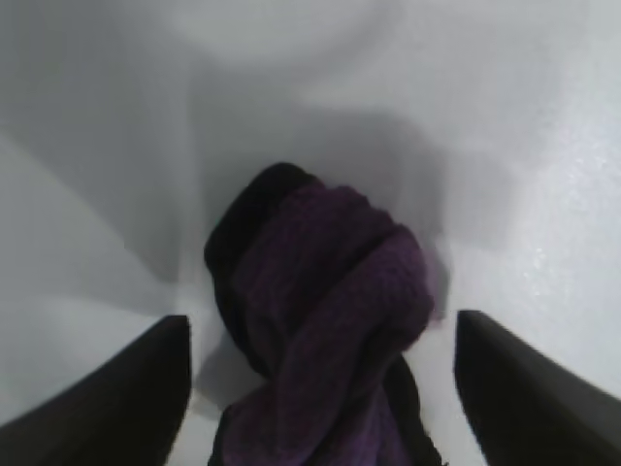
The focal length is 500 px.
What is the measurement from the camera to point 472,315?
0.374ft

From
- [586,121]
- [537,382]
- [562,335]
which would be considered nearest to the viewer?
[537,382]

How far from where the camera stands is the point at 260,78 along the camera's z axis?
0.125 metres

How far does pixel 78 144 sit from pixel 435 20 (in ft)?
0.318

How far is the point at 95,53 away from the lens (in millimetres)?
126

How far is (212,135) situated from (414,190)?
2.17 inches

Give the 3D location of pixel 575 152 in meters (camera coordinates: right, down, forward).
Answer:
(0.066, -0.017, 0.126)

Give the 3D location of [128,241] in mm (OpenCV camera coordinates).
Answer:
(-54, 6, 145)

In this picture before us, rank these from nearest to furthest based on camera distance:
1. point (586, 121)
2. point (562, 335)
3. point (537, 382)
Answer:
point (537, 382) → point (586, 121) → point (562, 335)

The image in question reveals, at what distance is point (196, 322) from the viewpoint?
6.04 inches

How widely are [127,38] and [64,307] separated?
0.275 feet

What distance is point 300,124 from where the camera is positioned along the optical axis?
0.420 ft

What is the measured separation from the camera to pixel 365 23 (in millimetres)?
118

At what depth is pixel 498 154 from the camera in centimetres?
12.6

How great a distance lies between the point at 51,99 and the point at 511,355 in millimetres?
125

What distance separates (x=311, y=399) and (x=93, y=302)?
7.6 cm

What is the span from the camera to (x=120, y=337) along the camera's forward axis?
0.516 ft

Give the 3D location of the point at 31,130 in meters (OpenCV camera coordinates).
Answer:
(-0.076, -0.024, 0.135)

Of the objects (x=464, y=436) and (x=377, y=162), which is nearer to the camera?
(x=377, y=162)

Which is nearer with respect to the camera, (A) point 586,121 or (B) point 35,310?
(A) point 586,121

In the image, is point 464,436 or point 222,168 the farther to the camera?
point 464,436

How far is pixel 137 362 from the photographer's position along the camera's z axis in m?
0.094

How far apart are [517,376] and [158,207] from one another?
100mm
